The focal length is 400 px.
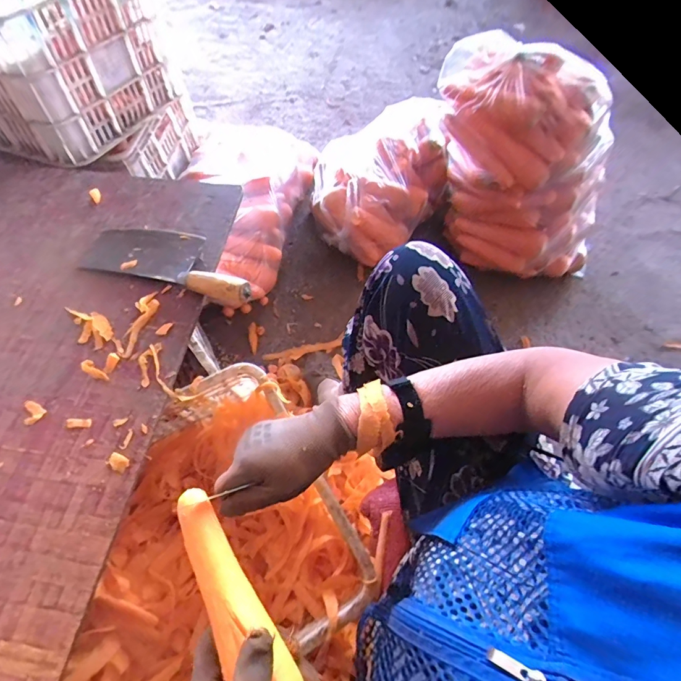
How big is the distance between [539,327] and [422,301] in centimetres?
55.0

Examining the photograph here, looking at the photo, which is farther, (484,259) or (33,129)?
(484,259)

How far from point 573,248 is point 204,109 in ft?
3.759

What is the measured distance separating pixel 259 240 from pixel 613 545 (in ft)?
2.617

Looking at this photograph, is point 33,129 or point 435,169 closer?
point 33,129

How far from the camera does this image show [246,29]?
144.8 centimetres

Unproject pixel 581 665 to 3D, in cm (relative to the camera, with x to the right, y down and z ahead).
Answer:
(13.5, 18.3, 22.3)

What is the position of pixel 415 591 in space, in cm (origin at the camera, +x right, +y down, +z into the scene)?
(6.0, 20.0, 31.7)

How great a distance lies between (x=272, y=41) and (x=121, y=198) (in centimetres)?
116.4

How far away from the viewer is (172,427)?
0.621m

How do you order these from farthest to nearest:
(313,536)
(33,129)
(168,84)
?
(168,84)
(33,129)
(313,536)

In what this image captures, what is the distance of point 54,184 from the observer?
2.141ft

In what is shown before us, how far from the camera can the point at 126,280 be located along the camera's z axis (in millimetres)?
559

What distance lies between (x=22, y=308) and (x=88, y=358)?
141 mm

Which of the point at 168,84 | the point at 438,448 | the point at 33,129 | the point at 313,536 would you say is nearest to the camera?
the point at 438,448

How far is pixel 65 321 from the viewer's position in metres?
0.537

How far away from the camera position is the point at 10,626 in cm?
38.2

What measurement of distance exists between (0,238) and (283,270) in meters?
0.555

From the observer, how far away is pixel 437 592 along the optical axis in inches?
11.99

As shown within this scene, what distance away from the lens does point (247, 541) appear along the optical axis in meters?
0.573

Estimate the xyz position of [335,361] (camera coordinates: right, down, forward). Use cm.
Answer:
(-1.2, 4.6, 89.0)

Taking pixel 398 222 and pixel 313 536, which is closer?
pixel 313 536

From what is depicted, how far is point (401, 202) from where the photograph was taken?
892 mm
